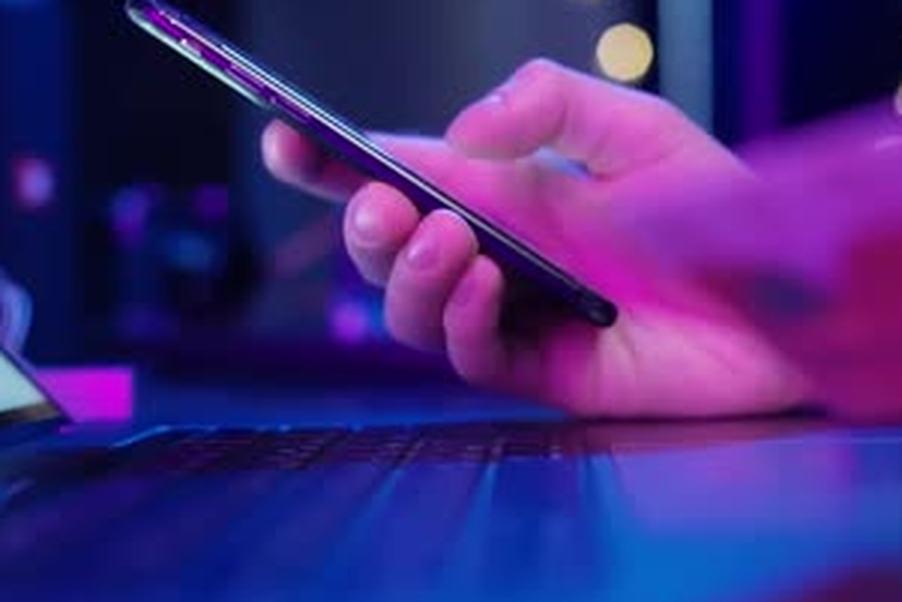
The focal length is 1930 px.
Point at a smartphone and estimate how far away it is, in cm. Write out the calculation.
Position in the image: (361, 151)
Edges: (127, 1), (612, 318)
Size in the image = sqrt((612 - 127)**2 + (318 - 1)**2) = 579 px
Real size ~ 14.2 cm
Depth = focal length * real size / size in the image = 1930 * 14.2 / 579 = 47.3 cm
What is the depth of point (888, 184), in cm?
26.9
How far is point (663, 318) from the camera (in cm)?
55.5
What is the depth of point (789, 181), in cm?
26.8
